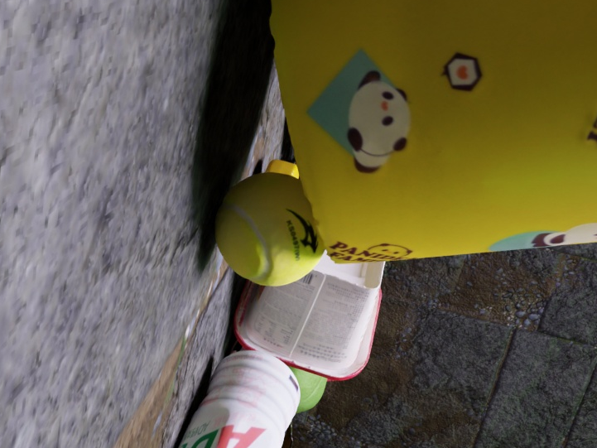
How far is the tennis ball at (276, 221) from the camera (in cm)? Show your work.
Edge pixels: (267, 170), (267, 286)
True size ≈ 6.7 cm
Apparent size = 286 - 170 = 116 px
Focal length ≈ 760 px
Depth = focal length * true size / apparent size = 760 * 6.7 / 116 = 43.9 cm
